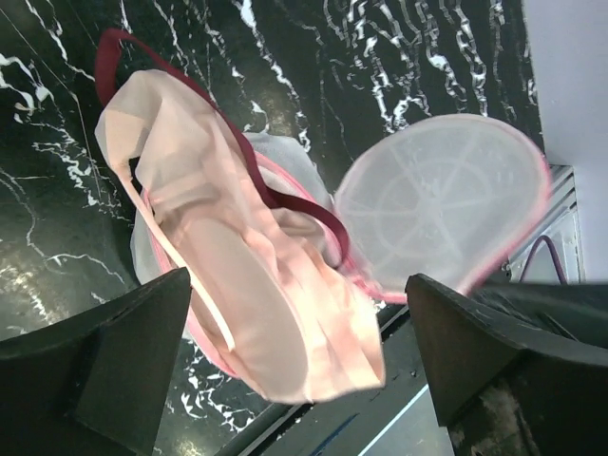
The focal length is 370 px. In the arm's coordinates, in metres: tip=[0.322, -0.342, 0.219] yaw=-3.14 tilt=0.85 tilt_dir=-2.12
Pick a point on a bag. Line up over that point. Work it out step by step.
Bag: pixel (281, 315)
Where the gripper would land: (230, 242)
Offset right in the picture ≈ 0.022 m
Offset up in the picture ≈ -0.042 m
Picture right, in the arm's axes = (cos(yaw), sin(yaw)) = (cos(-3.14), sin(-3.14)) = (-1.000, -0.002)
Picture up, in the arm's axes = (-sin(yaw), cos(yaw)) = (0.002, -1.000)
Move = offset right · picture right + offset up · picture up = 0.022 · (-1.000, -0.002) + (-0.042) · (0.002, -1.000) = (-0.022, 0.042) m
Goal = tip + move = (0.322, -0.342) + (-0.022, 0.042) = (0.300, -0.300) m
Length of the move = √((-0.022)² + 0.042²) = 0.047 m
Lined up before moving (within 0.02 m)? 0.047 ≥ 0.02, so no
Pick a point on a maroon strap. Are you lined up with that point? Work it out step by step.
Maroon strap: pixel (108, 51)
Where the gripper would land: (230, 242)
Offset right in the picture ≈ -0.050 m
Offset up in the picture ≈ 0.127 m
Picture right, in the arm's axes = (cos(yaw), sin(yaw)) = (cos(-3.14), sin(-3.14)) = (-1.000, -0.002)
Picture up, in the arm's axes = (-sin(yaw), cos(yaw)) = (0.002, -1.000)
Move = offset right · picture right + offset up · picture up = -0.050 · (-1.000, -0.002) + 0.127 · (0.002, -1.000) = (0.050, -0.127) m
Goal = tip + move = (0.322, -0.342) + (0.050, -0.127) = (0.372, -0.469) m
Length of the move = √(0.050² + (-0.127)²) = 0.136 m
Lined up (within 0.02 m)? 0.136 ≥ 0.02, so no
